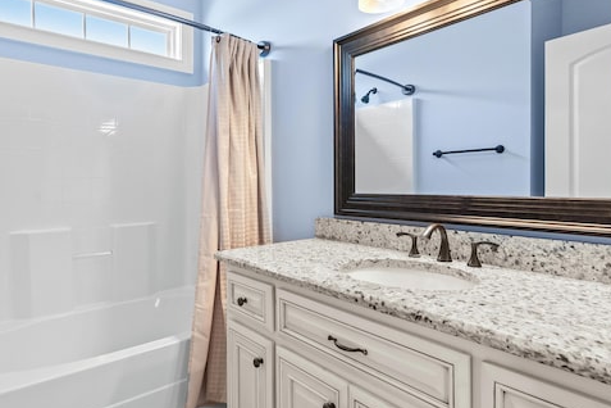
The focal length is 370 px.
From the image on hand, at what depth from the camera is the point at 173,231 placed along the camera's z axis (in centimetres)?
261

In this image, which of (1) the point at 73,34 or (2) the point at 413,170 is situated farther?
(1) the point at 73,34

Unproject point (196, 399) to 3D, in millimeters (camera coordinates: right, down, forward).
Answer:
(-525, 934, 1818)

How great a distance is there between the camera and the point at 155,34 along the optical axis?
2715 millimetres

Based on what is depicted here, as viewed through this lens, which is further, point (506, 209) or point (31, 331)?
point (31, 331)

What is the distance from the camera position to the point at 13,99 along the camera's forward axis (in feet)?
6.55

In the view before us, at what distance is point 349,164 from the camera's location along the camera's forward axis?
1.68 meters

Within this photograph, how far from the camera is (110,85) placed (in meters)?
2.31

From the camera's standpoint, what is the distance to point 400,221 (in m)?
1.49

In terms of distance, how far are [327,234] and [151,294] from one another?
1.46 meters

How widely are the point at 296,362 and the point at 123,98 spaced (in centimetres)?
206

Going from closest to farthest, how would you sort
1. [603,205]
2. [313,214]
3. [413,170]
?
[603,205] < [413,170] < [313,214]

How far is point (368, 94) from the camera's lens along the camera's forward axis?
1.59 metres

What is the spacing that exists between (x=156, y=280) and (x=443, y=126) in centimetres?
210

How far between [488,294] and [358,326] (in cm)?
32

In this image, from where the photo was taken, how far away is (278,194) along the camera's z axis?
2.07 m

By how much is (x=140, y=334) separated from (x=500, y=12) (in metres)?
2.58

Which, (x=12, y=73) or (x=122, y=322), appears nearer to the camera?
(x=12, y=73)

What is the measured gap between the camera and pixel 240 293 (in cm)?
136

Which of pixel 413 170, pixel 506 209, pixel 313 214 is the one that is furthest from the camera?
pixel 313 214

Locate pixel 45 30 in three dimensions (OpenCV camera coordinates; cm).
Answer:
(-160, -107, 218)

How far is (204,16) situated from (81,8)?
2.72 feet

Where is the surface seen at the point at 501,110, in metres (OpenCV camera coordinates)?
(0.63, -0.30, 1.20)
